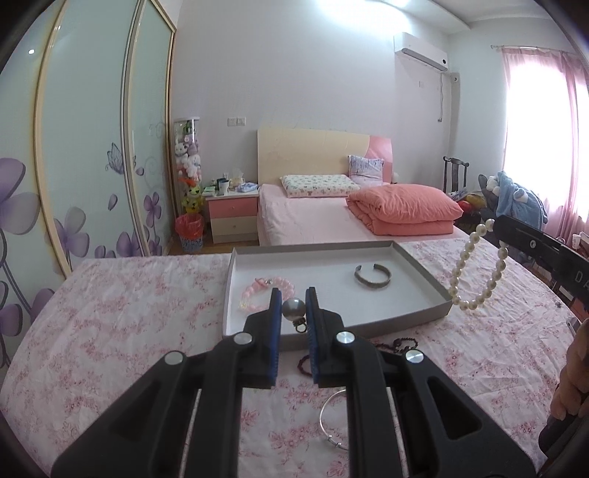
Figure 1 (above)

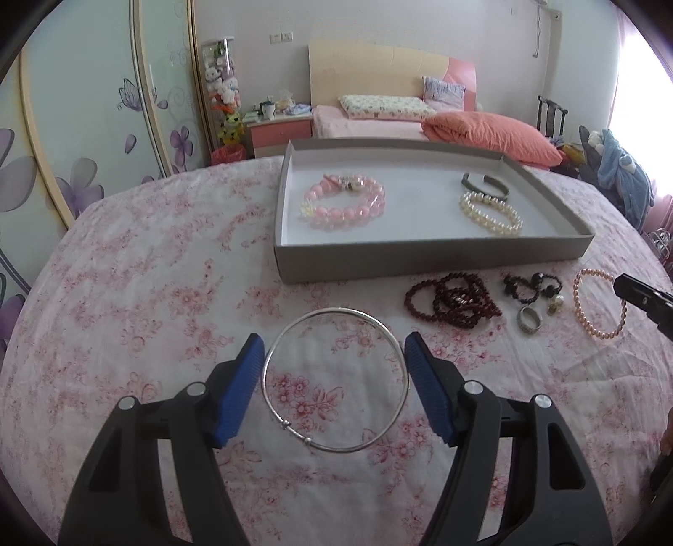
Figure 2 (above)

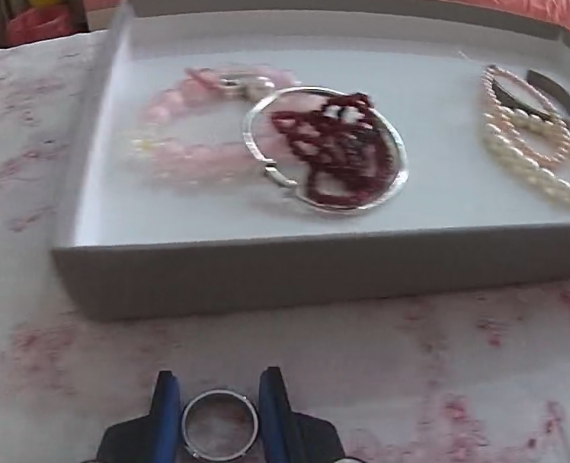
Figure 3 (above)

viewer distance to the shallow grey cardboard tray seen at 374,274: 5.3 inches
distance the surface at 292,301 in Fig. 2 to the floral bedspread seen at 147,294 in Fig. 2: 4.9 inches
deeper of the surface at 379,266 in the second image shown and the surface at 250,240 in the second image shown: The surface at 250,240 in the second image shown
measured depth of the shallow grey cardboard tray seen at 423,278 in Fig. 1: 13.6 inches
